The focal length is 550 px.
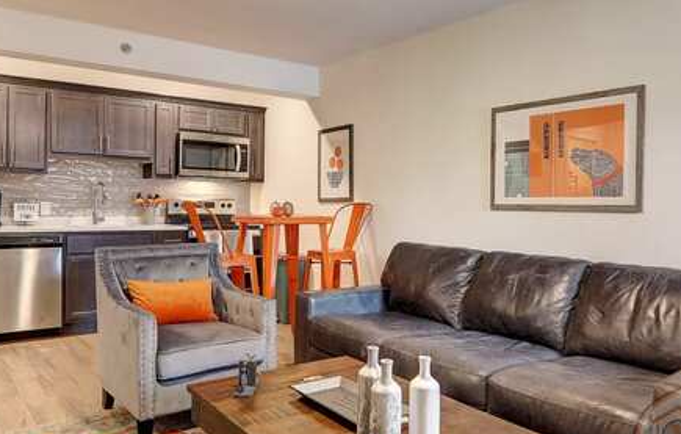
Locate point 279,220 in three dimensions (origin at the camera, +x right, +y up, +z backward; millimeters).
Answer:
(-470, -21, -4212)

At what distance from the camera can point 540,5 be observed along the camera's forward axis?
3.33 metres

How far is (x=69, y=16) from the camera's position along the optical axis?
12.2 ft

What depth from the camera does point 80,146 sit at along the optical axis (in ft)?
16.7

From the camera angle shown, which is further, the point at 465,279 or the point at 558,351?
the point at 465,279

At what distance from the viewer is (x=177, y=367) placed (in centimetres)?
267

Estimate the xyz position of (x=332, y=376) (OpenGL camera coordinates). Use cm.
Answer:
(-3, -64, -222)

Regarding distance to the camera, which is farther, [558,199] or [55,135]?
[55,135]

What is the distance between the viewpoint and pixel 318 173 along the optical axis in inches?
211

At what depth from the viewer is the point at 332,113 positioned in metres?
5.10

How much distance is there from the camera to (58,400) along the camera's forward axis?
317 cm

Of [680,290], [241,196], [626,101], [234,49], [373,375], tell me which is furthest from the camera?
[241,196]

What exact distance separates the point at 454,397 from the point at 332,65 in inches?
135

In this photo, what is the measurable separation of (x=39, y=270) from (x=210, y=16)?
2529 mm

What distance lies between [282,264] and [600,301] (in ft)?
10.0

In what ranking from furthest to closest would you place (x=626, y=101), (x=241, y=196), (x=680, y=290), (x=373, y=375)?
(x=241, y=196), (x=626, y=101), (x=680, y=290), (x=373, y=375)

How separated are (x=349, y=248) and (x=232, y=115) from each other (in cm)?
246

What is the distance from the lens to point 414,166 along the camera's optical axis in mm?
4230

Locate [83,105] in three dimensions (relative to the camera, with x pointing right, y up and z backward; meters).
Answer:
(-2.41, 1.05, -5.10)

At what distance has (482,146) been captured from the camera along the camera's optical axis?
3692 millimetres

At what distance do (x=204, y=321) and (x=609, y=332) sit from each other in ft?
6.89

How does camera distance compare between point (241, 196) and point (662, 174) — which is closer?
point (662, 174)

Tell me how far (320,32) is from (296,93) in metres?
1.09
